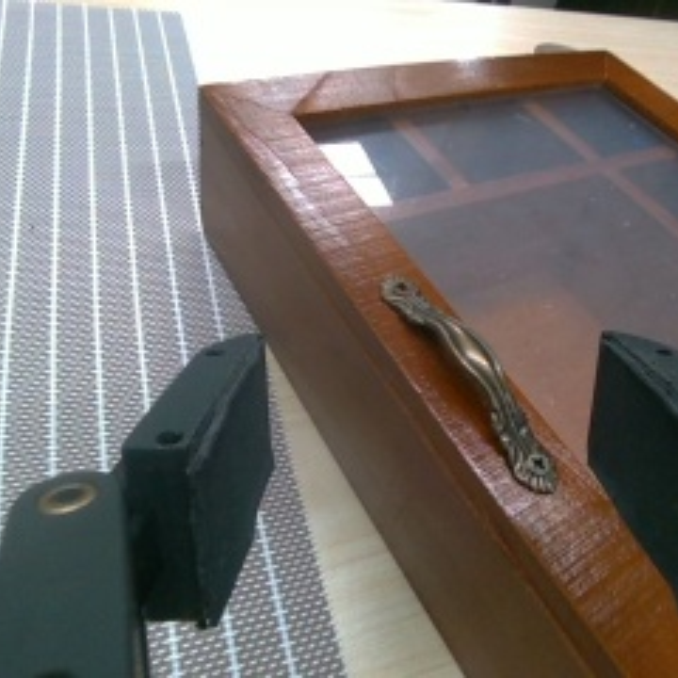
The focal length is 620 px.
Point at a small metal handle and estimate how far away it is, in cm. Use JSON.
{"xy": [532, 467], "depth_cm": 12.3}
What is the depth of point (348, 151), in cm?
19.7
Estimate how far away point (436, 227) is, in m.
0.183
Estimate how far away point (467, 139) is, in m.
0.218
